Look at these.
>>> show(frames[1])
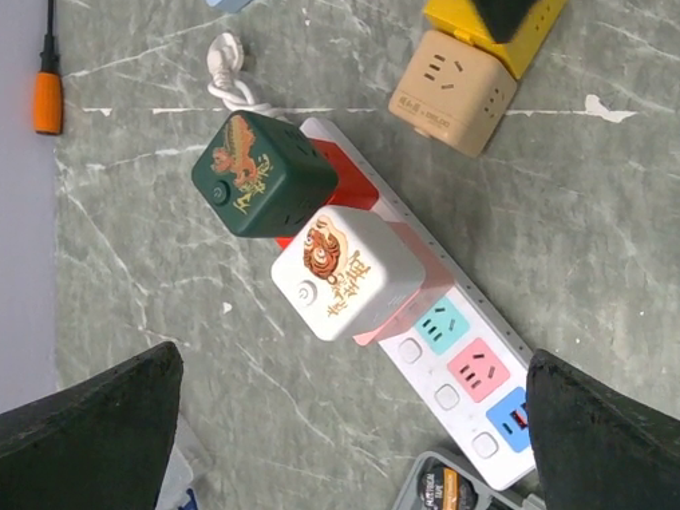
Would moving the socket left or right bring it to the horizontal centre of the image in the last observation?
Left
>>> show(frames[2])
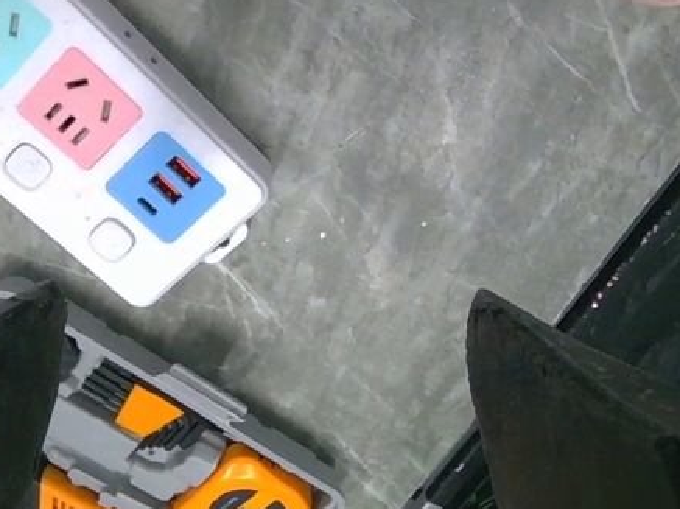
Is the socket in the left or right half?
Left
